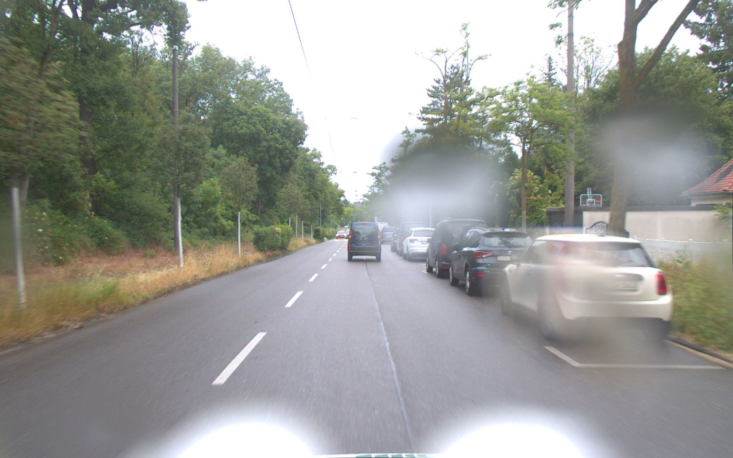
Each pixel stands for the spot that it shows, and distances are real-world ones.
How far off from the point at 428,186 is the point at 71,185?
43600 millimetres

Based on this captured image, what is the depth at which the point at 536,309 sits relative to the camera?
9406 mm

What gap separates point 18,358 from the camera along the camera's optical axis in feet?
25.5

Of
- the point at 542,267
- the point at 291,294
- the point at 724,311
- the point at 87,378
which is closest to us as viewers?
the point at 87,378

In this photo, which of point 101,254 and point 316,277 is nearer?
point 316,277

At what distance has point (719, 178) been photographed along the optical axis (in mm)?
25763

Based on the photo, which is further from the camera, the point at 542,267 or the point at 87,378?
the point at 542,267

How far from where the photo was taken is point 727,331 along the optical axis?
8102 millimetres

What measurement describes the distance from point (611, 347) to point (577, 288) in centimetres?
85

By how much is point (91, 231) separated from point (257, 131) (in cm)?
3640

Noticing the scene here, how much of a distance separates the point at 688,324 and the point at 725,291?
776 mm

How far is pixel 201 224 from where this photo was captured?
45012 millimetres

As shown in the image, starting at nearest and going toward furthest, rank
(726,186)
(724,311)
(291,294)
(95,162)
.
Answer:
(724,311)
(291,294)
(726,186)
(95,162)

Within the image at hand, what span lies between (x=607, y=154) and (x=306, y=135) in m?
45.7

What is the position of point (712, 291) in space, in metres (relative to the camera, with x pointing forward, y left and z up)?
(9.06, -4.99, -0.93)

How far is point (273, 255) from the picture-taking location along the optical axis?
35.5m

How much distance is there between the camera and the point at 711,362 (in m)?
7.32

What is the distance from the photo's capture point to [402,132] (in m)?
73.8

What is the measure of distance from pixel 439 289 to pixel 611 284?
7.71 metres

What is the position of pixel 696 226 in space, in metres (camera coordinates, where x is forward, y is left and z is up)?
(23.81, -12.53, -0.05)

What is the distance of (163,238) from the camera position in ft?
117

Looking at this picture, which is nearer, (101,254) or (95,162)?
(101,254)

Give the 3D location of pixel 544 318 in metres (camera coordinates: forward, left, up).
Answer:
(8.93, -2.50, -1.29)
